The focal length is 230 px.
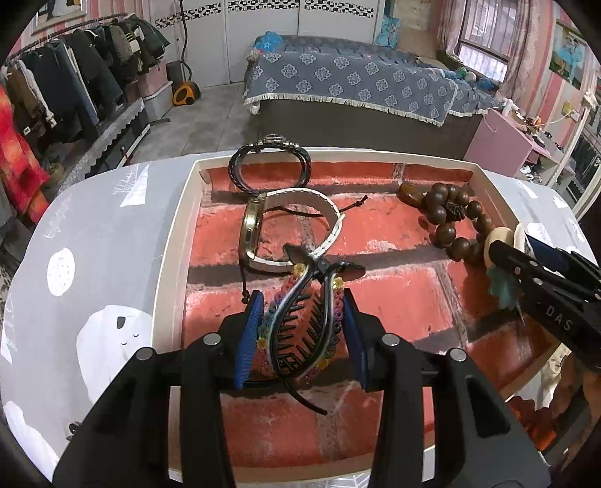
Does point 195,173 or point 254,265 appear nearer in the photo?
point 254,265

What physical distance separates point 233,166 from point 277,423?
20.0cm

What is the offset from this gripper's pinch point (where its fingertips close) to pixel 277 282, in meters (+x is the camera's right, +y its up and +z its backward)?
(-0.016, 0.004, -0.031)

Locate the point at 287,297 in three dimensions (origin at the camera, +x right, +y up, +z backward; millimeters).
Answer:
(-6, -27, -106)

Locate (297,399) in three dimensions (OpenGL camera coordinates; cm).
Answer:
(-0.2, -9.5, -11.4)

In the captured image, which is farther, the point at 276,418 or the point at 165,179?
the point at 165,179

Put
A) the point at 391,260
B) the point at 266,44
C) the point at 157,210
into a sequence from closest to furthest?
the point at 391,260, the point at 157,210, the point at 266,44

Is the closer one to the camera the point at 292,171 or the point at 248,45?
the point at 292,171

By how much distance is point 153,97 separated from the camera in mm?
1715

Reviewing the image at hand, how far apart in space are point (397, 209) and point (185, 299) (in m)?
0.200

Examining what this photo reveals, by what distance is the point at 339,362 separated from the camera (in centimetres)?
13.0

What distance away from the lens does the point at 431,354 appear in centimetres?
6.8

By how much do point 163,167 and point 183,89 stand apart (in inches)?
109.85

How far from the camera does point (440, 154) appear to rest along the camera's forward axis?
1.531m

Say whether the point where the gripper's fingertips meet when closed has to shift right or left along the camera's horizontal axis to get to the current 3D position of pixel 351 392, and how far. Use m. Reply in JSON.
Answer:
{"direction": "right", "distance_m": 0.031}

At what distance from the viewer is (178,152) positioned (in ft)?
5.140

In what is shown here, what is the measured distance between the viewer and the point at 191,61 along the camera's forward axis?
7.014 feet

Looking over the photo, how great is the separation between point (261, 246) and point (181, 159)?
0.168 m

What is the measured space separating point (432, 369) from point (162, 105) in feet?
9.499

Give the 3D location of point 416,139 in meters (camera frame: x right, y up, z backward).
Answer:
(0.835, 0.718, -1.405)

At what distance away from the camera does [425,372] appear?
0.199ft

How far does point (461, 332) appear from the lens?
0.452ft

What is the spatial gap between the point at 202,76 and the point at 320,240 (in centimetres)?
337.7

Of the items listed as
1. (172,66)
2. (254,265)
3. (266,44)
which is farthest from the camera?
(172,66)

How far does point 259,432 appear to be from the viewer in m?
0.101

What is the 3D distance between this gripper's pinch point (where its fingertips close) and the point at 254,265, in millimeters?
41

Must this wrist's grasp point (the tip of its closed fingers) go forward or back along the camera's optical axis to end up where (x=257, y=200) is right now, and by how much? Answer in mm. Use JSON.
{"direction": "forward", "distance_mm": 20}
